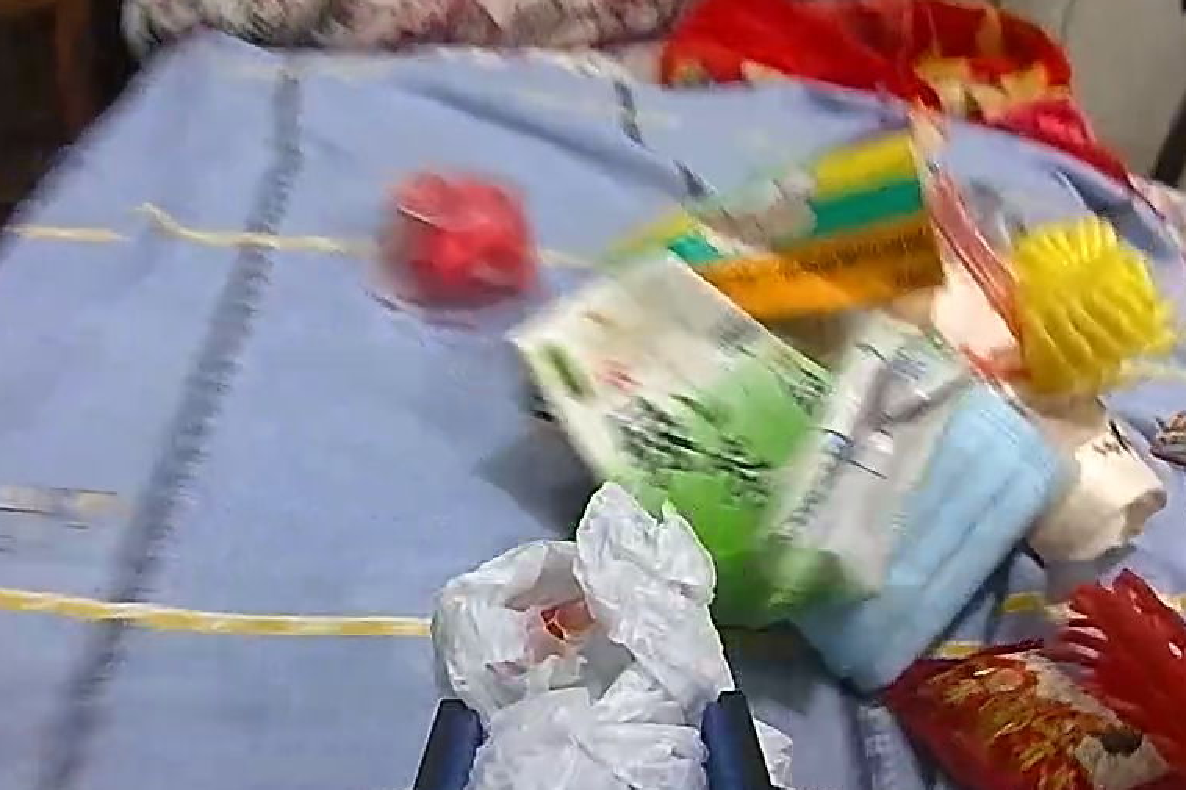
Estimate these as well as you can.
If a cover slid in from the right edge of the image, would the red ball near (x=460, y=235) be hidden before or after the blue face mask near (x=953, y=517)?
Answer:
after
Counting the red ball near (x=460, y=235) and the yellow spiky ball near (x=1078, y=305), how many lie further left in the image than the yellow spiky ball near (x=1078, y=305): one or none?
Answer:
one
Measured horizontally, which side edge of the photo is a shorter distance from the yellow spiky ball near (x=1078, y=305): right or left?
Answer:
right
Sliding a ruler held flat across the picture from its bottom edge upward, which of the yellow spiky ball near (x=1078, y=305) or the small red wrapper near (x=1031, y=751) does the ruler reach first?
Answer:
the small red wrapper
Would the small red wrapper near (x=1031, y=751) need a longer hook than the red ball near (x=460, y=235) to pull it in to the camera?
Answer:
no
